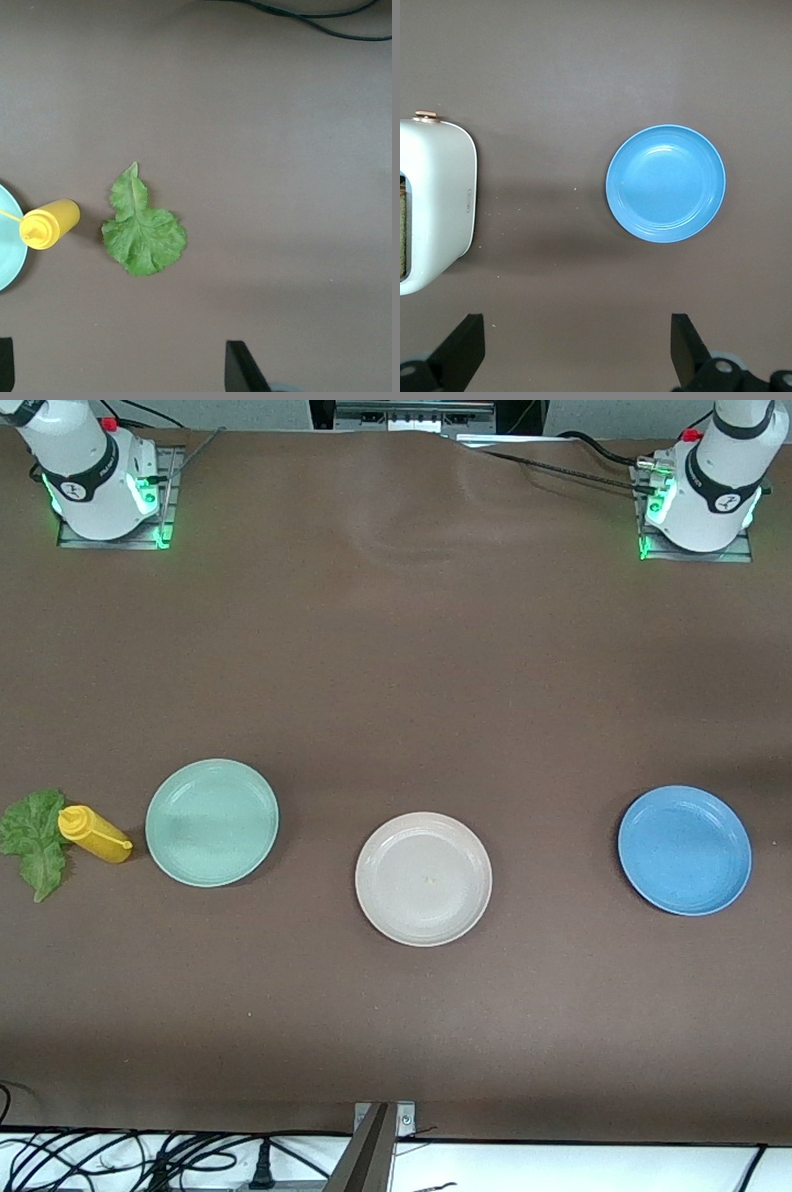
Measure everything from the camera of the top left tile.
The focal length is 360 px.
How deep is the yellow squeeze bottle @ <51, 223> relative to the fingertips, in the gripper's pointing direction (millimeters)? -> about 258 millimeters
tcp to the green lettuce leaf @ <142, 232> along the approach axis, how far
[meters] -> about 0.390 meters
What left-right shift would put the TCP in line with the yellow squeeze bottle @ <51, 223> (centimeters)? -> 9.5 centimeters left
